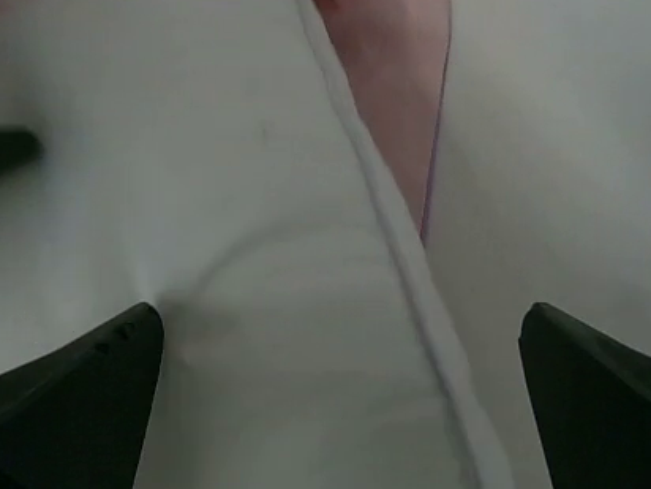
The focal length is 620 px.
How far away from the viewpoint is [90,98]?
162mm

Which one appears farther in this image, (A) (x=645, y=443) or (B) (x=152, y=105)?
(B) (x=152, y=105)

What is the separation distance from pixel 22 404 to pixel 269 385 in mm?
63

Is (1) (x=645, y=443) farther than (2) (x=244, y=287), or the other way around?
(2) (x=244, y=287)

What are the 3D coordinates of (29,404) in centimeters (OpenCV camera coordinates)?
(-4.1, 2.2, 8.8)

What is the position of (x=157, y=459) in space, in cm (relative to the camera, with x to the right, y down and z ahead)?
(-3.8, 4.9, 14.4)

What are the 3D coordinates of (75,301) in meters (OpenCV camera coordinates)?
(-0.060, 0.014, 0.152)

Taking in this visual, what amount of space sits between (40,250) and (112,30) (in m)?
0.061

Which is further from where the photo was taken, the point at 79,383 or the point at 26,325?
the point at 26,325

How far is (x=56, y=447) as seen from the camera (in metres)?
0.096

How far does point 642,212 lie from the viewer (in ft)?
0.646

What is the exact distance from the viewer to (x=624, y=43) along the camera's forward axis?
0.690 ft

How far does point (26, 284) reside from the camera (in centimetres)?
15.4

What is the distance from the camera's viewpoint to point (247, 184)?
0.154 m

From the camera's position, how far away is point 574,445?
11.4 cm

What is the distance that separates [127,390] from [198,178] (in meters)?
0.055

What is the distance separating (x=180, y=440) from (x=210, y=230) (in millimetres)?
49

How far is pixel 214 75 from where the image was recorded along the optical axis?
163mm

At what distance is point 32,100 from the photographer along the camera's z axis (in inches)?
6.47

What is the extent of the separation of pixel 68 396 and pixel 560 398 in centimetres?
8.9

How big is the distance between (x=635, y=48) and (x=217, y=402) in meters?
0.180
